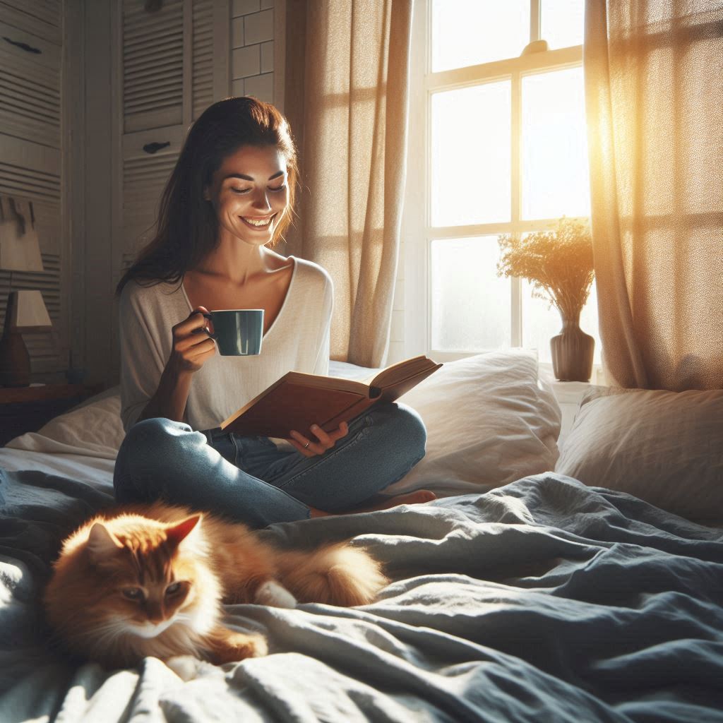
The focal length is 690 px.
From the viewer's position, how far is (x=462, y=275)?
2729mm

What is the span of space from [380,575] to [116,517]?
39 centimetres

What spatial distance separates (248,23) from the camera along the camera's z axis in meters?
3.03

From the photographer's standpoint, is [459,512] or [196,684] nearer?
[196,684]

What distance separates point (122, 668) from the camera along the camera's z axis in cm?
77

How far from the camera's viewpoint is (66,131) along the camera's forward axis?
11.5 feet

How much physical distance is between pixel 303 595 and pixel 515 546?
1.06ft

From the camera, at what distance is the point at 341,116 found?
8.86 feet

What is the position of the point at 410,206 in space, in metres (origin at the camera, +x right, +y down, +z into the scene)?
(0.20, -0.63, 2.78)

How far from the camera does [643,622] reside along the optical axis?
77cm

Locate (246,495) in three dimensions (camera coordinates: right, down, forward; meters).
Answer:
(-0.21, 0.24, 1.23)

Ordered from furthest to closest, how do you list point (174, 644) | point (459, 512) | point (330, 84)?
point (330, 84) > point (459, 512) > point (174, 644)

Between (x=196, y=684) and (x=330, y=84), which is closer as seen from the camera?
(x=196, y=684)

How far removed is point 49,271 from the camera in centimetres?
340

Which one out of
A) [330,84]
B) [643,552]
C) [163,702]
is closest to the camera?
[163,702]

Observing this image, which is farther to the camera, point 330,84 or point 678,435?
point 330,84

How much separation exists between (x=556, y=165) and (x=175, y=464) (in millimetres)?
1901

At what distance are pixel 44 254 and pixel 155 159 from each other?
727 mm

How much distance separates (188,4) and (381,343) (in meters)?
1.90

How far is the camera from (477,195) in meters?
2.69

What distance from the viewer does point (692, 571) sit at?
0.92m

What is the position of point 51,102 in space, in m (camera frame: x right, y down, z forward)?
(-1.54, -1.29, 3.41)

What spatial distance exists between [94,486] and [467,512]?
2.74ft
